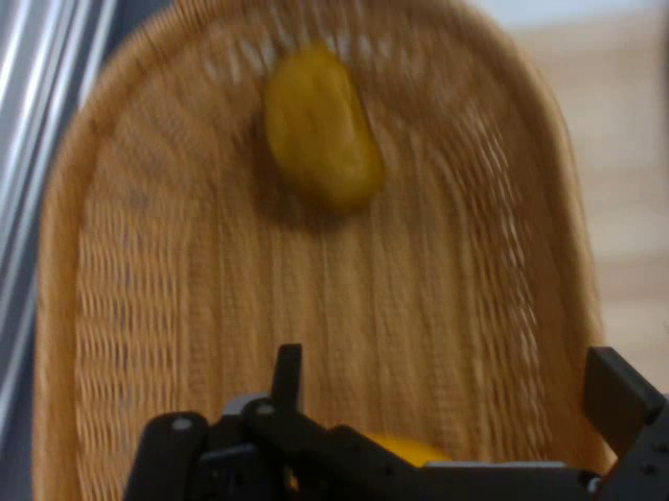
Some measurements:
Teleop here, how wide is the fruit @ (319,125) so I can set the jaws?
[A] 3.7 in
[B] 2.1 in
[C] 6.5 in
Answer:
[B] 2.1 in
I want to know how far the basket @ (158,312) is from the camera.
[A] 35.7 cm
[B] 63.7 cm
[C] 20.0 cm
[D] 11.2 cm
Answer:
[A] 35.7 cm
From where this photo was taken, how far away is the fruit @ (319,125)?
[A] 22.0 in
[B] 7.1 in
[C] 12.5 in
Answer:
[C] 12.5 in
